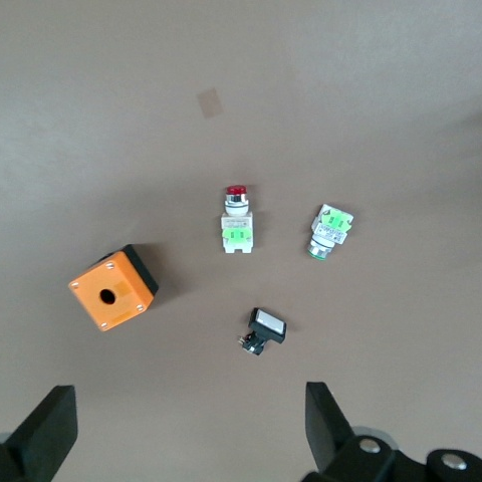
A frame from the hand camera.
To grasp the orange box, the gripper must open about 0.09 m.
